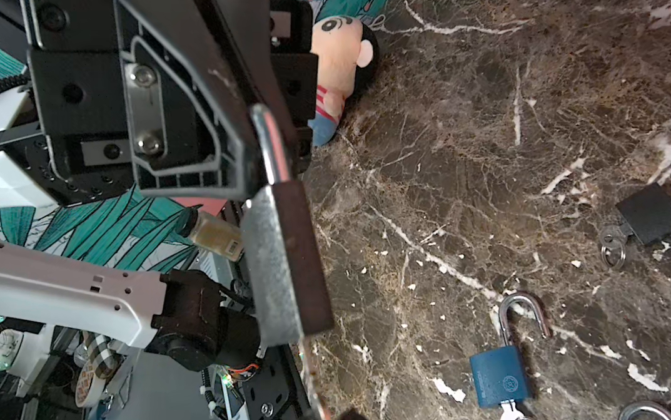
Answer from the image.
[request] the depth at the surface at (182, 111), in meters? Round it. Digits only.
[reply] 0.14
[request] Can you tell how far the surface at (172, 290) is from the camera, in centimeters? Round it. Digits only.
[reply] 45
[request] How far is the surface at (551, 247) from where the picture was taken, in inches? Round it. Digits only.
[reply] 13
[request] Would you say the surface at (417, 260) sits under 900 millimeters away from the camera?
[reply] Yes
